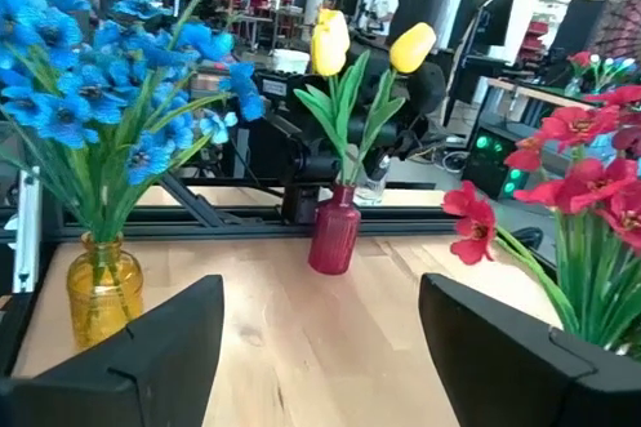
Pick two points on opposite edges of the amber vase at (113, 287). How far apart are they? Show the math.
Actual size ≈ 6.4 cm
Endpoints: (67, 294), (143, 284)
Size in pixels = √((143 − 67)² + (294 − 284)²) = 77 px
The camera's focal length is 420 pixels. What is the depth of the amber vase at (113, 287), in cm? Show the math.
Depth = focal length × actual size / size in pixels = 420 × 6.4 / 77 = 34.9 cm
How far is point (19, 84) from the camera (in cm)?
26.0
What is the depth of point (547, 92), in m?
3.318
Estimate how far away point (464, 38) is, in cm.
363.9
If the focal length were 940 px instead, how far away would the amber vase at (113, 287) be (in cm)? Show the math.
Depth = focal length × actual size / size in pixels = 940 × 6.4 / 77 = 78.1 cm
